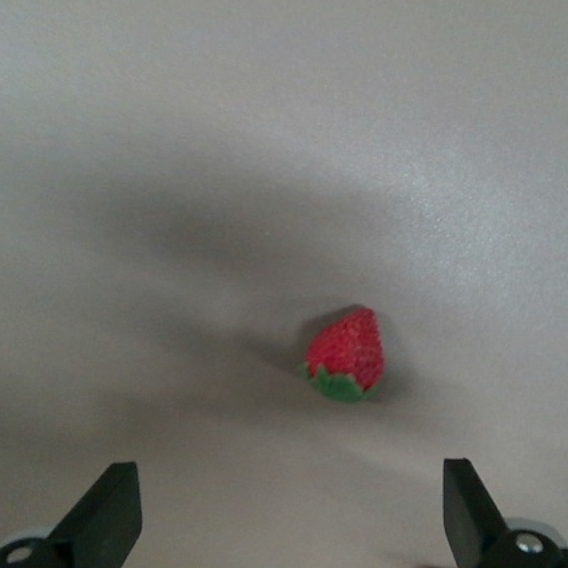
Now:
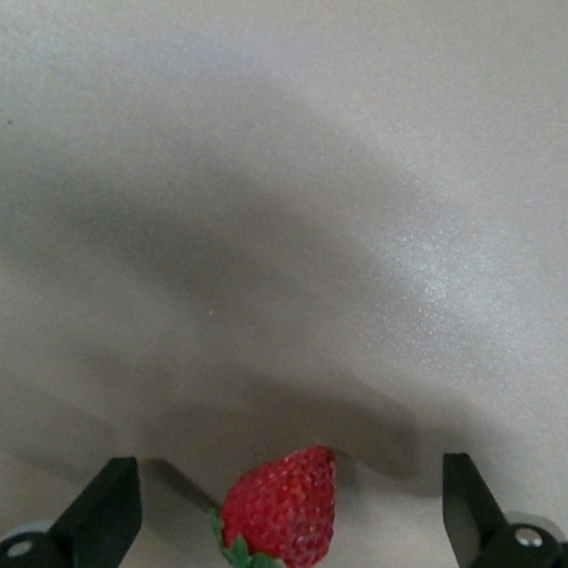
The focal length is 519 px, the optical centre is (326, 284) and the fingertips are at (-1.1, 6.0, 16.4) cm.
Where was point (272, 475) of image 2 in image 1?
[334, 327]
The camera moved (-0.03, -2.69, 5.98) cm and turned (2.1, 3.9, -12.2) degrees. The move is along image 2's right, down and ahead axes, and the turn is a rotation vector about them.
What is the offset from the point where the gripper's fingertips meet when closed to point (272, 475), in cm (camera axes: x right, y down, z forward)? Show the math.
In image 1: (334, 327)
Lens distortion: small
With the camera's turn undone = (334, 327) rotated by (-2.1, -3.9, 12.2) degrees = (288, 343)
Disparity in y = 343 - 475 = -132 px
Pixels from centre = 343 - 284 = 59 px
Depth = (focal length · move down - pixels from centre · move ahead) / disparity = (519 · (-2.69) - 59 · 5.98) / (-132) = (-1396.11 - 352.82) / (-132) = -1748.93 / (-132) = 13.2 cm
Right of the camera = (x - centre x) · depth / focal length = (272 - 326) · 13.2 / 519 = -1.4 cm
Down from the camera = (y - centre y) · depth / focal length = (475 - 284) · 13.2 / 519 = 4.9 cm
From the fingertips = (right, down, depth) - fingertips = (-1.4, 4.9, 13.2) - (-1.1, 6.0, 16.4) = (-0.3, -1.1, -3.2) cm
Would the fingertips close on that exact spot? maybe
